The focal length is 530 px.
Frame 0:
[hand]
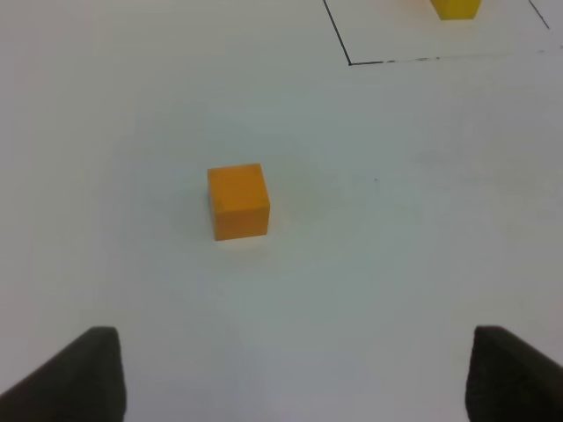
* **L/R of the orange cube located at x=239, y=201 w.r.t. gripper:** Left.
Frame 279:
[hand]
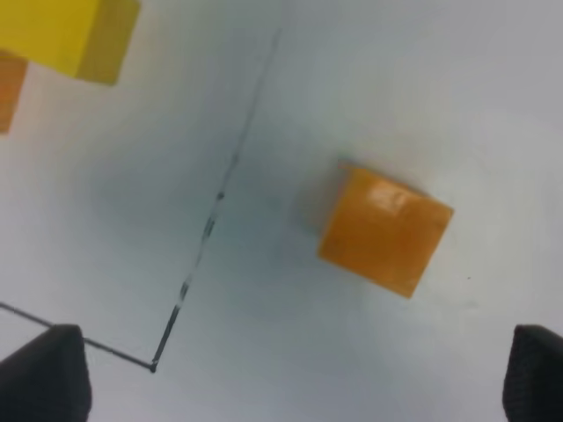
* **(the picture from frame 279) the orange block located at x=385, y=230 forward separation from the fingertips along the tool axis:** 8.2 cm.
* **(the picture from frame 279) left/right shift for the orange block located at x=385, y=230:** Right by 3.5 cm.
